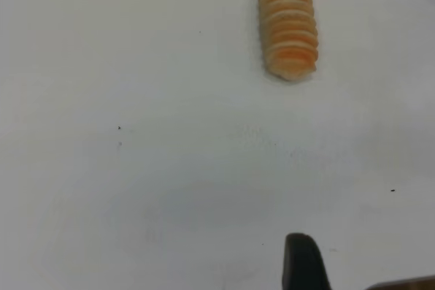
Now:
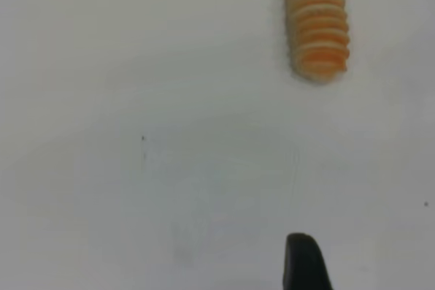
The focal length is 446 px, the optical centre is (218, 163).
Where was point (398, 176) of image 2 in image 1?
[366, 165]
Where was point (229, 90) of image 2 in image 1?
[205, 87]
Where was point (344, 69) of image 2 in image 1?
[314, 69]
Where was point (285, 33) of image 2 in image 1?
[258, 39]
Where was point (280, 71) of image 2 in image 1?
[254, 72]
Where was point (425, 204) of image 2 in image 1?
[392, 190]
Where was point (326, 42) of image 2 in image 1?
[296, 41]
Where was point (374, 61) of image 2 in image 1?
[341, 64]
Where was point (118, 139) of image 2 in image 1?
[95, 130]
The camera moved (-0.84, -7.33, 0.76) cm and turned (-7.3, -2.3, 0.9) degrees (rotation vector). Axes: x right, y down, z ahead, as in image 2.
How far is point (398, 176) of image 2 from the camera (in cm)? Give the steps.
In image 1: (366, 165)
Lens distortion: small
Corrected for the turn = (366, 165) rotated by (7.3, 2.3, -0.9) degrees = (387, 105)
Shift in y = 105 - 176 = -71 px
Pixels from centre = 105 - 163 = -58 px
Depth = (focal length * move down - pixels from centre * move ahead) / shift = (446 * (-7.33) - (-58) * 0.76) / (-71) = (-3269.18 - (-44.08)) / (-71) = -3225.1 / (-71) = 45.4 cm
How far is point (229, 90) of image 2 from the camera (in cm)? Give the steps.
In image 1: (205, 87)
Lens distortion: small
Corrected for the turn = (205, 87) rotated by (7.3, 2.3, -0.9) degrees = (221, 27)
Shift in y = 27 - 90 = -63 px
Pixels from centre = 27 - 163 = -136 px
Depth = (focal length * move down - pixels from centre * move ahead) / shift = (446 * (-7.33) - (-136) * 0.76) / (-63) = (-3269.18 - (-103.36)) / (-63) = -3165.82 / (-63) = 50.3 cm
